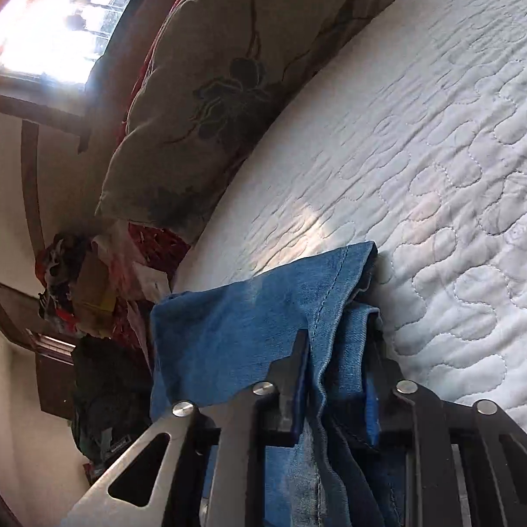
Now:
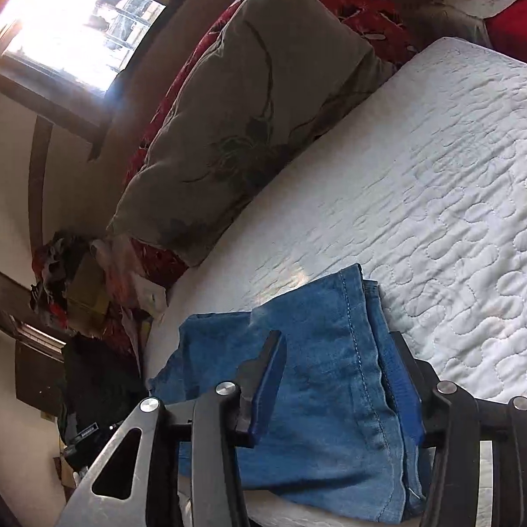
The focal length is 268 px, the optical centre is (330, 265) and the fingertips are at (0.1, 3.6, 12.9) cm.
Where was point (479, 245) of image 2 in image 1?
out of view
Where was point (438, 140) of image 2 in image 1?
[468, 26]
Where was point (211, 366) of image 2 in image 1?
[186, 354]
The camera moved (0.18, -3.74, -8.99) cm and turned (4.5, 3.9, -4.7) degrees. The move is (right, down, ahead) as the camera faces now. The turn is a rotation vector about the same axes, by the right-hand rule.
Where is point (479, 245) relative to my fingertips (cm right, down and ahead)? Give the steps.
Match in image 1: out of view, so can't triangulate
Depth ≈ 17.0 cm
Right of the camera ≈ 10.7 cm
Down from the camera ≈ -1.5 cm
From the fingertips = (right, down, depth) - fingertips = (10.7, -1.5, 17.0) - (0.1, 3.6, 12.9) = (10.6, -5.1, 4.1) cm
Between the fingers? no
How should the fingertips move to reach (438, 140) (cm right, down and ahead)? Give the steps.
Match in image 1: (468, 26)
Lens distortion: too large to triangulate
Depth ≈ 23.1 cm
Right of the camera ≈ 10.8 cm
Down from the camera ≈ -12.5 cm
From the fingertips = (right, down, depth) - fingertips = (10.8, -12.5, 23.1) - (0.1, 3.6, 12.9) = (10.7, -16.1, 10.2) cm
Between the fingers? no
